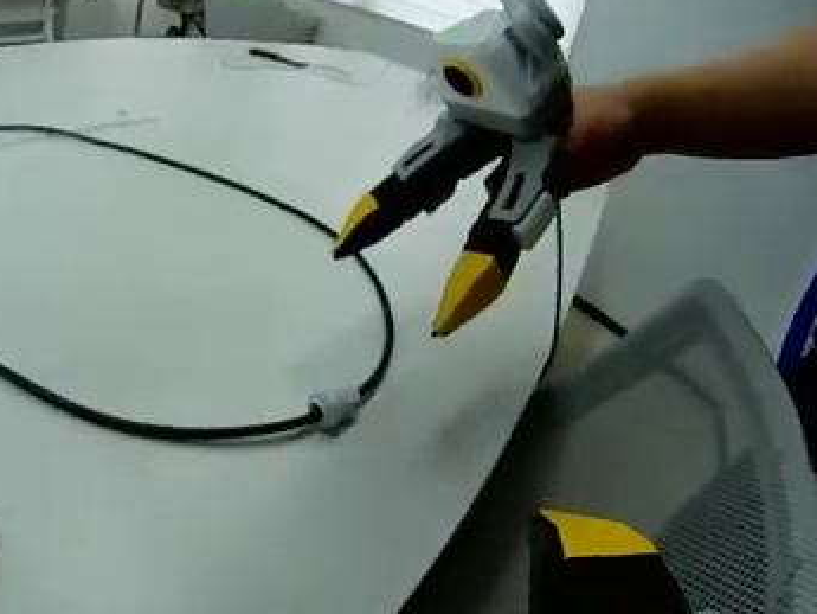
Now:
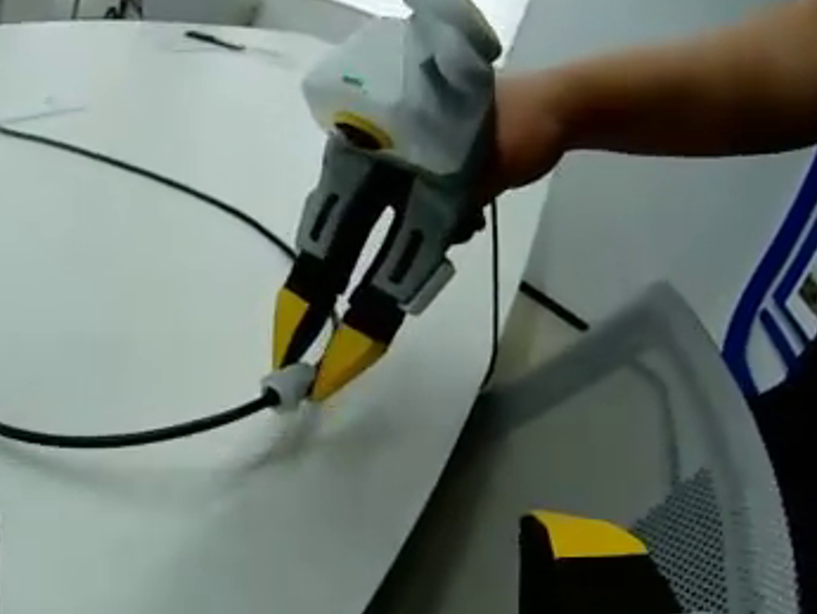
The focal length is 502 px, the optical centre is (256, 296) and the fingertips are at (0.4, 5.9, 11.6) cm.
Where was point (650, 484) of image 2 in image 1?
[697, 467]
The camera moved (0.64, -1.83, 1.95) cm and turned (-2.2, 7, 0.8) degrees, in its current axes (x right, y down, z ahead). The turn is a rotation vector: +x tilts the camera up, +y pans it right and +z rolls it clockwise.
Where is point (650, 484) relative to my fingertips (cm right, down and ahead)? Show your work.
Same point in image 1: (697, 467)
Lens distortion: noticeable, but triangulation still works here
With the camera's turn undone = (697, 467) rotated by (2.2, -7, -0.8) degrees = (596, 426)
Disparity in y = 426 - 484 = -58 px
Pixels from centre = 426 - 296 = 130 px
Depth = (focal length × move down - pixels from centre × move ahead) / disparity = (502 × (-1.83) - 130 × 1.95) / (-58) = (-918.66 - 253.5) / (-58) = -1172.16 / (-58) = 20.2 cm
Right of the camera ≈ 22.1 cm
Down from the camera ≈ 10.6 cm
From the fingertips = (right, down, depth) - fingertips = (22.1, 10.6, 20.2) - (0.4, 5.9, 11.6) = (21.7, 4.7, 8.6) cm
Would the fingertips close on that exact spot? no
